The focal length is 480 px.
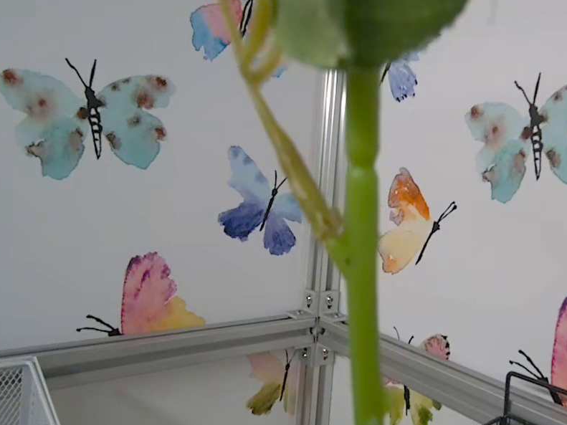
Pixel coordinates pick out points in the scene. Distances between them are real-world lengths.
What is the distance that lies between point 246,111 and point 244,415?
33.9cm

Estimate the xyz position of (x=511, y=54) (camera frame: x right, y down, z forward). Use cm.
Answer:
(21.3, -13.8, 42.1)

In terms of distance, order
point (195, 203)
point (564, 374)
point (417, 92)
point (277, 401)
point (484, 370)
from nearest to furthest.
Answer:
point (564, 374) < point (484, 370) < point (417, 92) < point (195, 203) < point (277, 401)

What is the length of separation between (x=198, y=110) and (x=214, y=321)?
22.1 centimetres

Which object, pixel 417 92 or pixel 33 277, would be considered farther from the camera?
pixel 417 92

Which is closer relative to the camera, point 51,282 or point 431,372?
point 431,372

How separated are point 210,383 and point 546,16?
498 millimetres

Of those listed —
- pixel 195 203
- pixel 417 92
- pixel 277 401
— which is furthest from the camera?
pixel 277 401

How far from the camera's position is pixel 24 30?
0.46 metres

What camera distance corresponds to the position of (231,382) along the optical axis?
23.08 inches

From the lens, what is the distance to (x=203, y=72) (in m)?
0.54

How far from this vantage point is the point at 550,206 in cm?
38.7

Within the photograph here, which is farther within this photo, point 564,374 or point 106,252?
point 106,252

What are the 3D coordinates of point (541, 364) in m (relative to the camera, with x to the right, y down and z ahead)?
(0.225, 0.124, 0.388)

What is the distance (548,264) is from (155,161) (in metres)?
0.39

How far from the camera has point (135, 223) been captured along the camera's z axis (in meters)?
0.52

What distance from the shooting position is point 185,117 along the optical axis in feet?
1.76

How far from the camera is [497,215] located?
0.43 meters

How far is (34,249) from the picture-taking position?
1.577 ft

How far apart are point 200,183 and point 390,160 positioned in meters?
0.21

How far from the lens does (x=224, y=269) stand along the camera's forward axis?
0.57 m

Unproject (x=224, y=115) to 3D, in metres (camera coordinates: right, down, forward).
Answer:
(-0.061, -0.101, 0.555)

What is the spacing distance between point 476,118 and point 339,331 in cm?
27.3
